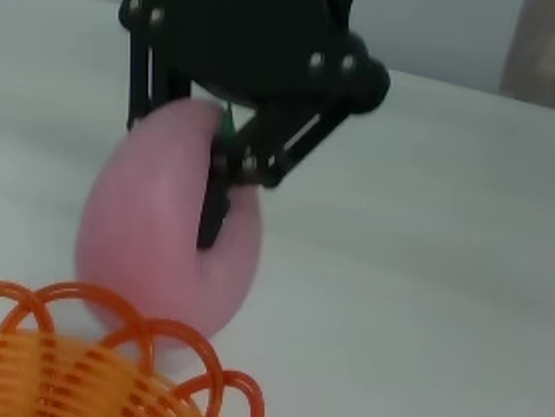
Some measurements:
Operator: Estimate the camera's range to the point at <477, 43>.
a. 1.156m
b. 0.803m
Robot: b
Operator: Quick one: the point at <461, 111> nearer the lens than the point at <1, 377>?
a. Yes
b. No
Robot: b
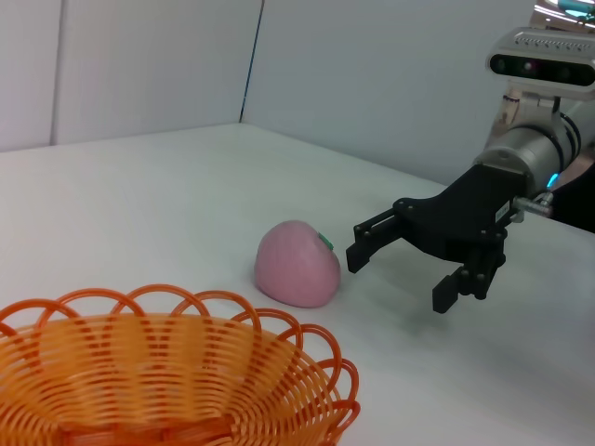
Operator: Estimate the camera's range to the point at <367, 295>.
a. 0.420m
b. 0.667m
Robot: a
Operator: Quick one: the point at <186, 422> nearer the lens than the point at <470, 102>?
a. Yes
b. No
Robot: a
